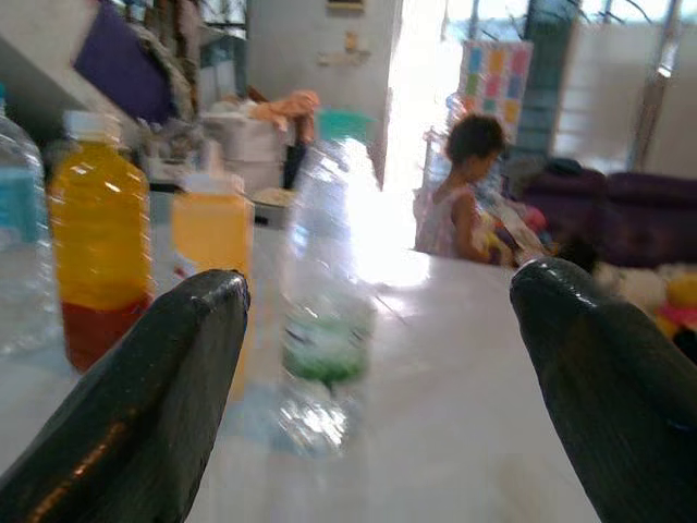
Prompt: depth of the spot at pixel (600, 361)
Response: 6.8 centimetres.

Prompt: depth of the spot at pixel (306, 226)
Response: 24.8 centimetres.

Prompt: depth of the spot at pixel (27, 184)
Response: 35.8 centimetres.

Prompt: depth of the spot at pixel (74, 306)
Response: 31.8 centimetres.

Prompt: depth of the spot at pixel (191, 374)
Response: 6.7 centimetres.

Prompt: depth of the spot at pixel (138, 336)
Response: 6.6 centimetres.

